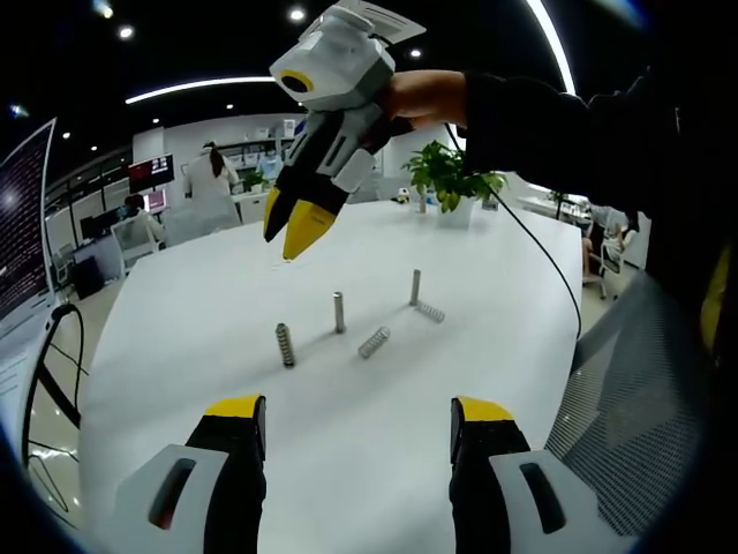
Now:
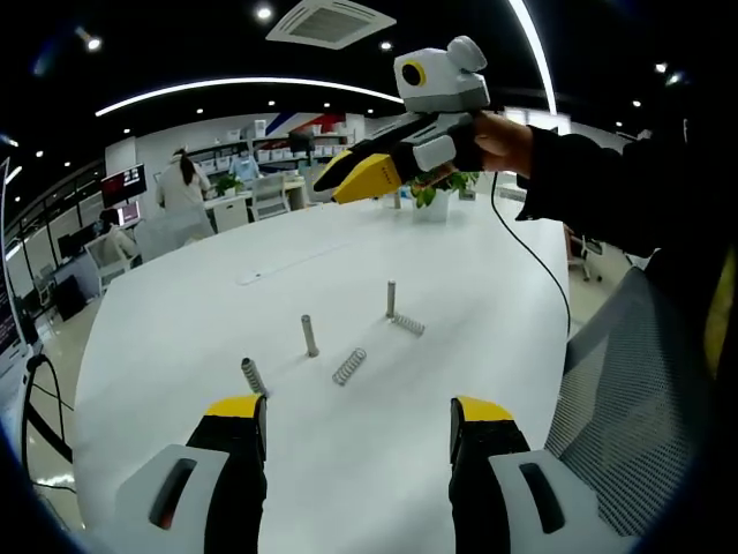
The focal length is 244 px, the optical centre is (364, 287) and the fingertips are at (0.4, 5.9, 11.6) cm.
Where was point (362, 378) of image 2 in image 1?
[384, 355]
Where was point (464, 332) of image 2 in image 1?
[481, 325]
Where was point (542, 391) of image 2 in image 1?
[549, 386]
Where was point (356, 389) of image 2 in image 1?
[379, 366]
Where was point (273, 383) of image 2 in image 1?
[301, 354]
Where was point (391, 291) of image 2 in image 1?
[416, 279]
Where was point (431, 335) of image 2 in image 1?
[451, 323]
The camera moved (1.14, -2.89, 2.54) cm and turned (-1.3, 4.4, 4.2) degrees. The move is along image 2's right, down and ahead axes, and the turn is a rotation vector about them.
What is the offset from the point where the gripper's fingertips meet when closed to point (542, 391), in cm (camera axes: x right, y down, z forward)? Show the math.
Same point in image 1: (549, 386)
Lens distortion: too large to triangulate
Estimated depth ≈ 21.3 cm
Right of the camera ≈ 21.2 cm
Down from the camera ≈ 12.4 cm
Offset = (right, down, depth) - fingertips = (21.2, 12.4, 21.3) - (0.4, 5.9, 11.6) = (20.8, 6.5, 9.7) cm
Between the fingers? no
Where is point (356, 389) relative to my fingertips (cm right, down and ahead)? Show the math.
Same point in image 1: (379, 366)
Lens distortion: too large to triangulate
Estimated depth ≈ 25.3 cm
Right of the camera ≈ -0.8 cm
Down from the camera ≈ 11.3 cm
Offset = (right, down, depth) - fingertips = (-0.8, 11.3, 25.3) - (0.4, 5.9, 11.6) = (-1.2, 5.4, 13.7) cm
Between the fingers? no
